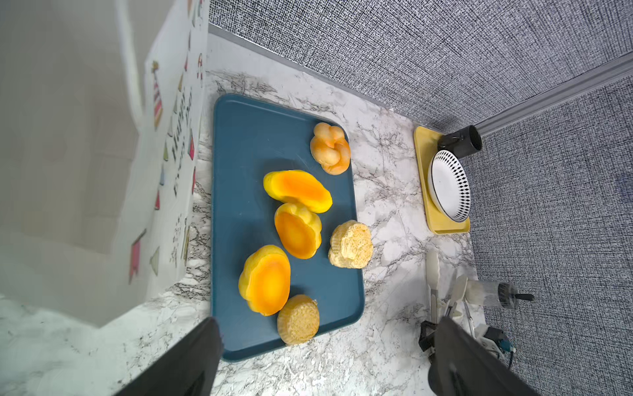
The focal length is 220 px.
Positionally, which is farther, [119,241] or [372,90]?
[372,90]

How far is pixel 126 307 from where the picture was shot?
0.083m

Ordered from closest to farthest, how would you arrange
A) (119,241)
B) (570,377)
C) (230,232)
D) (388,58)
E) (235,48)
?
1. (119,241)
2. (230,232)
3. (235,48)
4. (388,58)
5. (570,377)

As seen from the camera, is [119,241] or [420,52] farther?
[420,52]

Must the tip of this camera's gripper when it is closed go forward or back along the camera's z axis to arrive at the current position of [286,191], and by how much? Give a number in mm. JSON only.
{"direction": "forward", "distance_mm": 252}

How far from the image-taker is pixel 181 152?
6.70 inches

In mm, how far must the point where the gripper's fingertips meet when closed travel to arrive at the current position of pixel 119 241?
80

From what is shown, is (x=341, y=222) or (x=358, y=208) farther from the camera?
(x=358, y=208)

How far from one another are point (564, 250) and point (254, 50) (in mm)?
895

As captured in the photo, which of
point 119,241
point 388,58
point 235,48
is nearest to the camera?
point 119,241

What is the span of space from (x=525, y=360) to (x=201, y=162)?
0.973 metres

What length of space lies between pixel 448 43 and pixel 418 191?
0.328 metres

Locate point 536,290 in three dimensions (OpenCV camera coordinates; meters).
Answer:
(0.622, 0.242, 0.639)

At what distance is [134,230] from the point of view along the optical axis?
0.276 ft

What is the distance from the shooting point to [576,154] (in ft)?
1.930

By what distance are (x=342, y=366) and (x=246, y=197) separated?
328 millimetres

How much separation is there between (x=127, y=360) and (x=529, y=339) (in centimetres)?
93.9

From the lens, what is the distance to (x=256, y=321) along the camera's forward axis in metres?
0.331

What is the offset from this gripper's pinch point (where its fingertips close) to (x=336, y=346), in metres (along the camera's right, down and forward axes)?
(0.025, 0.195, 0.304)

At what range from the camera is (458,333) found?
3.17 inches

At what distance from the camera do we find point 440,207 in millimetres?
607

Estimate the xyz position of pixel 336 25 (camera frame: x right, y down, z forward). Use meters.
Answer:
(0.027, -0.319, 0.429)

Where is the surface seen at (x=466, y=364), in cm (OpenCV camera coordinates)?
(4.8, 5.1, 7.4)

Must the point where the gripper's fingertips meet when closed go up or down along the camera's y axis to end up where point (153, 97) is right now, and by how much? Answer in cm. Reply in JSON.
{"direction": "up", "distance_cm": 9.1}

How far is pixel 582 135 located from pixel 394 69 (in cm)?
53.3

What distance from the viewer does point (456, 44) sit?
1.594 ft

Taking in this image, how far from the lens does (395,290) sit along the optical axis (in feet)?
1.654
